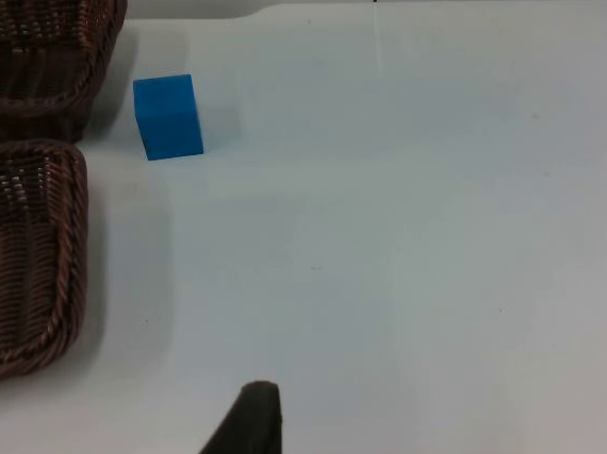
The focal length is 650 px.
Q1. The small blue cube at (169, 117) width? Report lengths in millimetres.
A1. I'd say 48 millimetres.

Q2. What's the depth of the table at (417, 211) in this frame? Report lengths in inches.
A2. The table at (417, 211) sits about 20.5 inches away.

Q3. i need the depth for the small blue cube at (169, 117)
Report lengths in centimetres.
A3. 53.0 centimetres, roughly.

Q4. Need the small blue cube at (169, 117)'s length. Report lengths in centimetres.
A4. About 6.8 centimetres, I think.

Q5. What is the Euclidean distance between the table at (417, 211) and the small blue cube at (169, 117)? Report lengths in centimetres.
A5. That's roughly 21.5 centimetres.

